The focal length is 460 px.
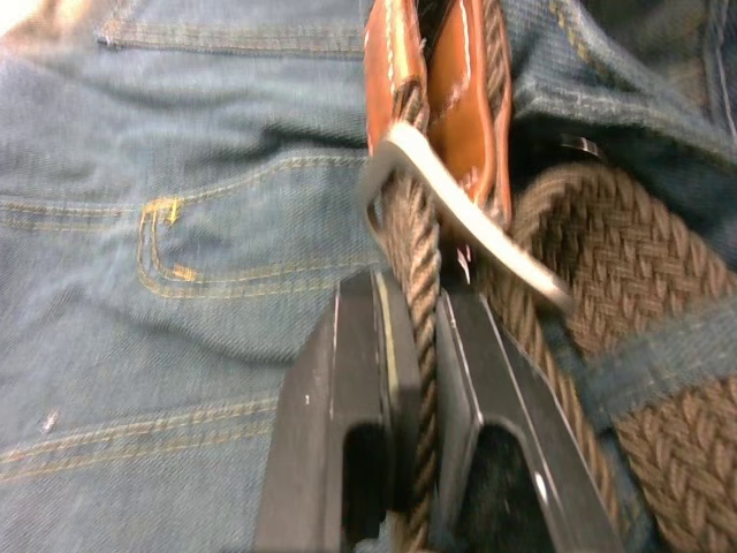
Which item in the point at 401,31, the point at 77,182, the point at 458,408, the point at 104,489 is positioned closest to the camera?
the point at 458,408

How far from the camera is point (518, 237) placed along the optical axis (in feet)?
0.26

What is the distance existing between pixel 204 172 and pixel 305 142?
41 millimetres

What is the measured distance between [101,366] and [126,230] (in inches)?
1.98

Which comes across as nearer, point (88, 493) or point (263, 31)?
point (88, 493)

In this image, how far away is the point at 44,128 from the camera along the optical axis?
20.3 cm

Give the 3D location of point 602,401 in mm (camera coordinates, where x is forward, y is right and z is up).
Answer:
(84, 45, -24)

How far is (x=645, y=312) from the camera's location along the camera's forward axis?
8.5 centimetres

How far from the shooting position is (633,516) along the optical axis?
7.8 cm

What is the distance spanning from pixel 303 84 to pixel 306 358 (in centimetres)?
13.3

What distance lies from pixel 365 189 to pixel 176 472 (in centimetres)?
10.1

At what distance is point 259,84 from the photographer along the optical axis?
6.95 inches

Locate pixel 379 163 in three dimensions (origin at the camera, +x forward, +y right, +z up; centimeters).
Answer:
(8.4, 0.3, 2.1)

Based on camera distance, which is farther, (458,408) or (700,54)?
(700,54)

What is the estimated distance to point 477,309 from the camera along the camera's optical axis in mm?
69

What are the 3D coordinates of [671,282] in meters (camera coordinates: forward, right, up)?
(0.084, 0.058, -0.001)

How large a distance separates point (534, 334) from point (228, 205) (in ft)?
0.36

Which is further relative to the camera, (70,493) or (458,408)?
(70,493)

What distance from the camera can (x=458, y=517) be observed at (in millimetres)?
63

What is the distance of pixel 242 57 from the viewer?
0.625 ft

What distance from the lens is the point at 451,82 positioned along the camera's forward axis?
8.7 centimetres

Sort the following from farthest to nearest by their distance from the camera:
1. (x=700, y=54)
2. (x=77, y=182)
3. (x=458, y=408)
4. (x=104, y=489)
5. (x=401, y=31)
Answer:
(x=77, y=182), (x=104, y=489), (x=700, y=54), (x=401, y=31), (x=458, y=408)

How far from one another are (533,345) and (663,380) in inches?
1.06
